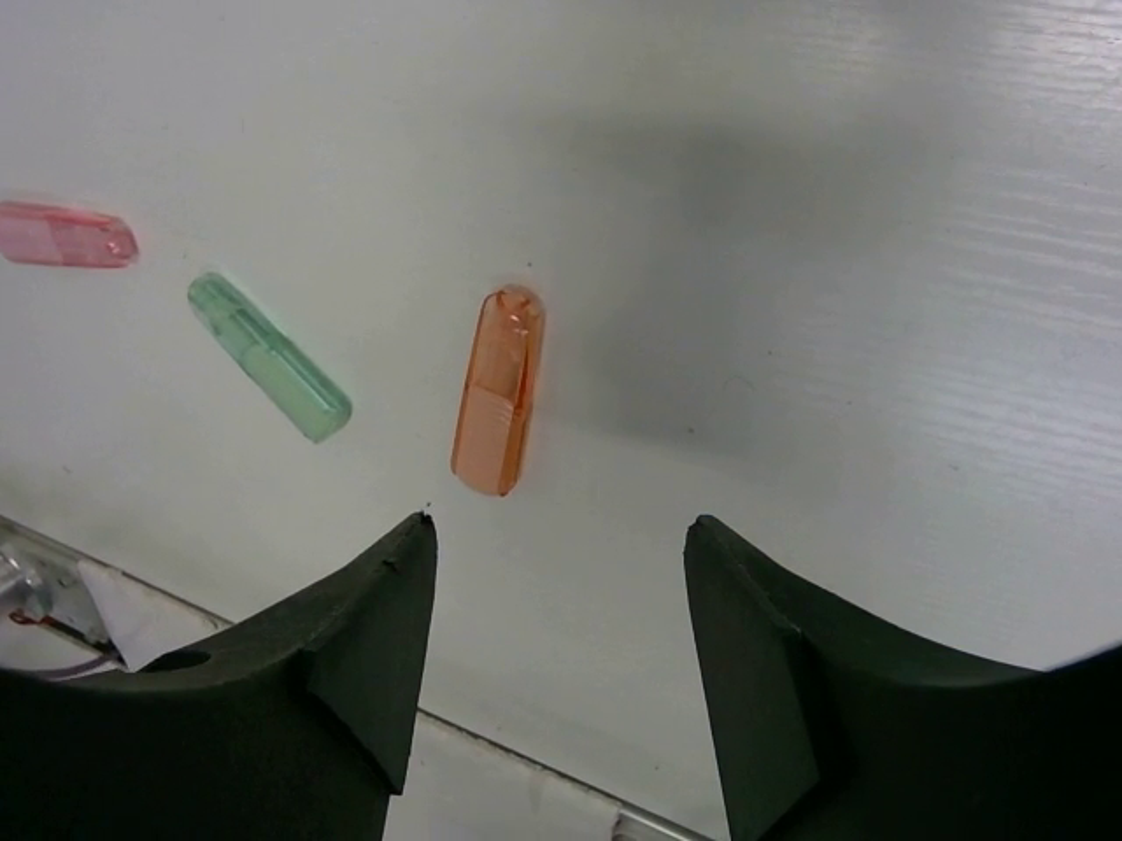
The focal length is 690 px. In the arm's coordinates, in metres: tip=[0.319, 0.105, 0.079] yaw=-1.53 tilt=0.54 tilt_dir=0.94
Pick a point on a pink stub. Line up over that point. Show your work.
Pink stub: pixel (41, 235)
Where the gripper would land: (684, 362)
Gap right in the picture ≈ -0.293 m
Gap up in the picture ≈ 0.013 m
Picture right, in the arm's axes = (cos(yaw), sin(yaw)) = (cos(-1.53), sin(-1.53)) = (0.041, -0.999)
Picture up, in the arm's axes = (-sin(yaw), cos(yaw)) = (0.999, 0.041)
Move = gap right × picture right + gap up × picture up = -0.293 × (0.041, -0.999) + 0.013 × (0.999, 0.041) = (0.001, 0.293) m
Target = tip + move = (0.319, 0.105) + (0.001, 0.293) = (0.320, 0.398) m
Distance to move = √(0.001² + 0.293²) = 0.293 m
Already lined up (within 0.02 m)? 0.293 ≥ 0.02, so no
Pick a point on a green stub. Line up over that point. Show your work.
Green stub: pixel (274, 363)
Where the gripper would land: (684, 362)
Gap right in the picture ≈ -0.170 m
Gap up in the picture ≈ -0.028 m
Picture right, in the arm's axes = (cos(yaw), sin(yaw)) = (cos(-1.53), sin(-1.53)) = (0.041, -0.999)
Picture up, in the arm's axes = (-sin(yaw), cos(yaw)) = (0.999, 0.041)
Move = gap right × picture right + gap up × picture up = -0.170 × (0.041, -0.999) + (-0.028) × (0.999, 0.041) = (-0.035, 0.169) m
Target = tip + move = (0.319, 0.105) + (-0.035, 0.169) = (0.284, 0.274) m
Distance to move = √((-0.035)² + 0.169²) = 0.173 m
Already lined up (within 0.02 m)? 0.173 ≥ 0.02, so no
